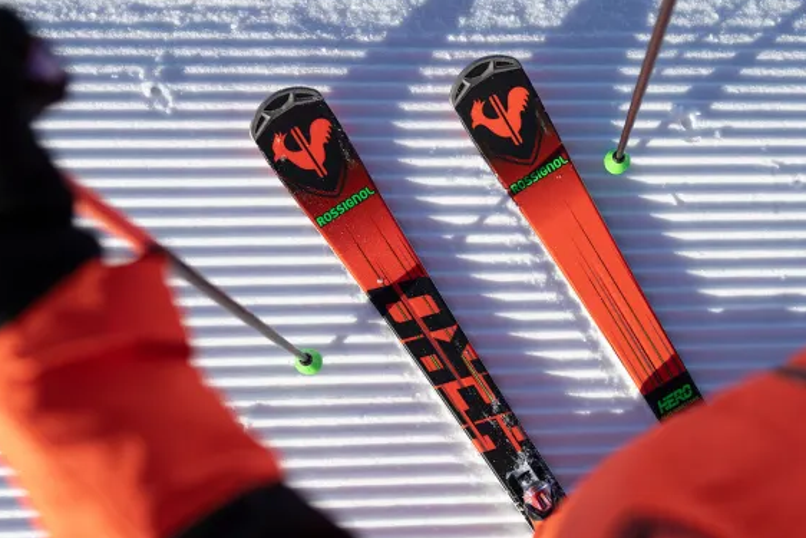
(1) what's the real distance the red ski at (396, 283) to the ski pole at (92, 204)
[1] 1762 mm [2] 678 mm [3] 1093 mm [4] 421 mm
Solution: [4] 421 mm
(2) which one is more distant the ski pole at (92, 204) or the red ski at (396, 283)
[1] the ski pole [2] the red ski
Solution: [2] the red ski
